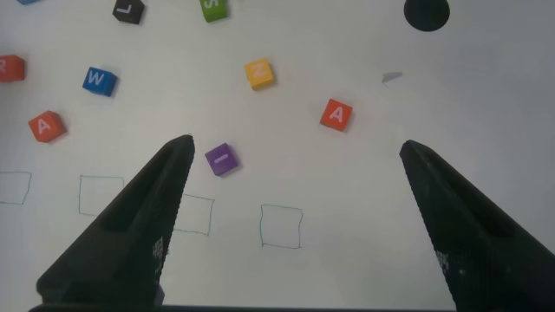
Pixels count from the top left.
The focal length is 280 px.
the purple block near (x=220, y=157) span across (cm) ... 3.0
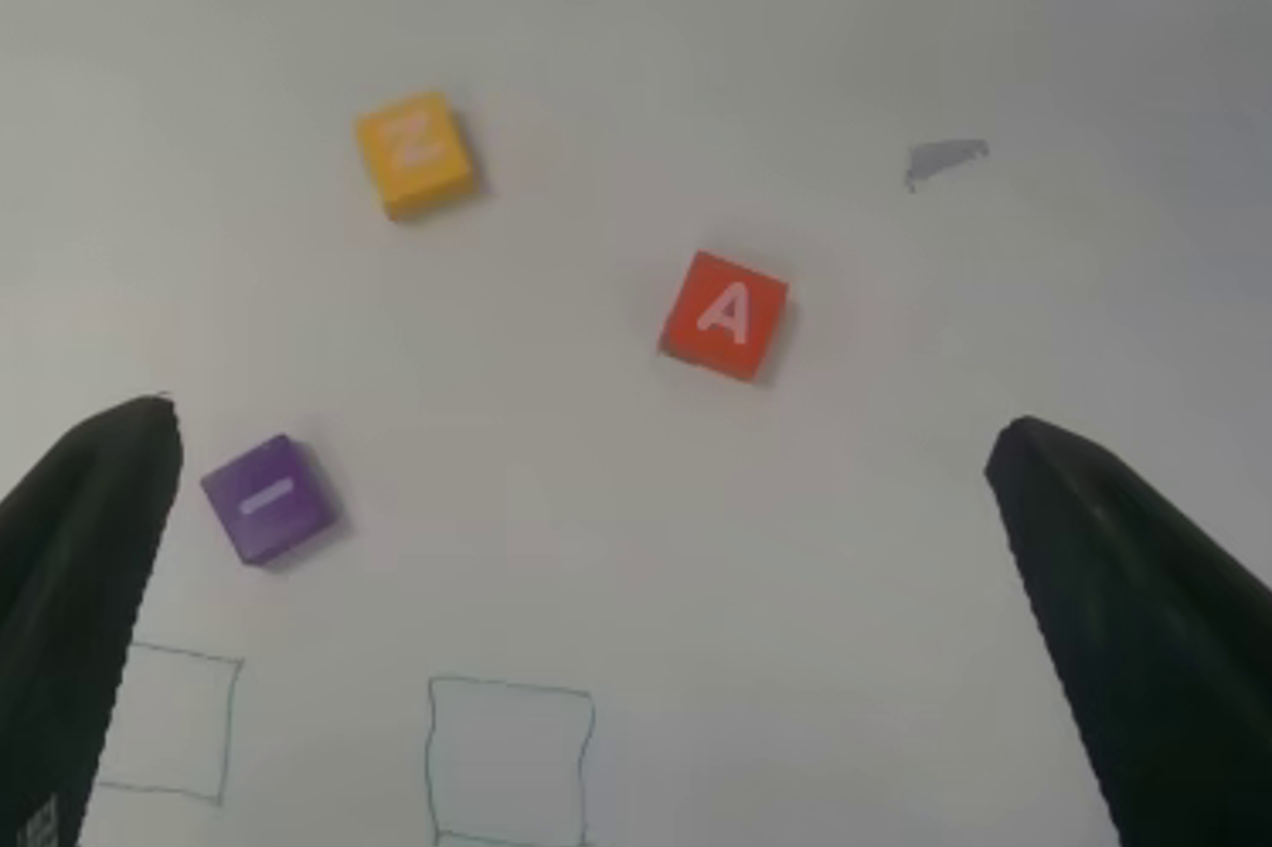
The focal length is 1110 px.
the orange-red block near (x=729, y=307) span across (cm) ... 3.0
